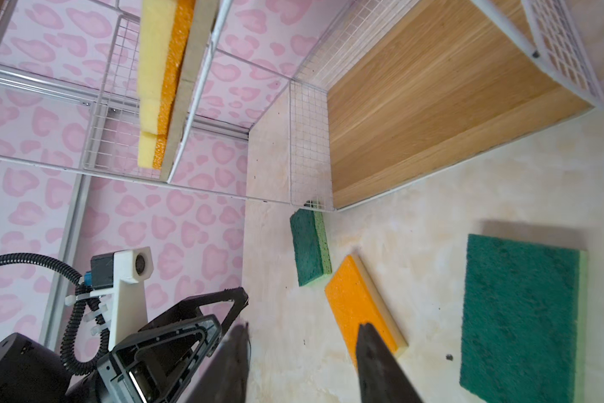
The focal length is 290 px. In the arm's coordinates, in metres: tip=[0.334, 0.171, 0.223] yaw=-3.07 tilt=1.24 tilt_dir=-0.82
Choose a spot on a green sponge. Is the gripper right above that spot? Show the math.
Green sponge: at (525, 281)
Where the gripper would land: (561, 314)
Error right in the image ≈ -0.017 m
Error up in the image ≈ 0.020 m
Image right, in the arm's axes = (cos(yaw), sin(yaw)) = (cos(-3.07), sin(-3.07)) = (-0.997, -0.072)
Image up, in the arm's axes = (-sin(yaw), cos(yaw)) = (0.072, -0.997)
Move = error right * image right + error up * image up = -0.017 * (-0.997, -0.072) + 0.020 * (0.072, -0.997) = (0.018, -0.019) m
Goal = tip + move = (0.334, 0.171) + (0.018, -0.019) = (0.352, 0.152) m
Distance to move = sqrt(0.018^2 + (-0.019)^2) = 0.026 m
Lined up (within 0.02 m)? 0.026 >= 0.02, so no
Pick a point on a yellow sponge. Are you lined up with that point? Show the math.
Yellow sponge: at (355, 300)
Where the gripper would land: (561, 314)
Error right in the image ≈ -0.205 m
Error up in the image ≈ 0.005 m
Image right, in the arm's axes = (cos(yaw), sin(yaw)) = (cos(-3.07), sin(-3.07)) = (-0.997, -0.072)
Image up, in the arm's axes = (-sin(yaw), cos(yaw)) = (0.072, -0.997)
Move = error right * image right + error up * image up = -0.205 * (-0.997, -0.072) + 0.005 * (0.072, -0.997) = (0.205, 0.010) m
Goal = tip + move = (0.334, 0.171) + (0.205, 0.010) = (0.539, 0.181) m
Distance to move = sqrt(0.205^2 + 0.010^2) = 0.205 m
Lined up (within 0.02 m)? 0.205 >= 0.02, so no
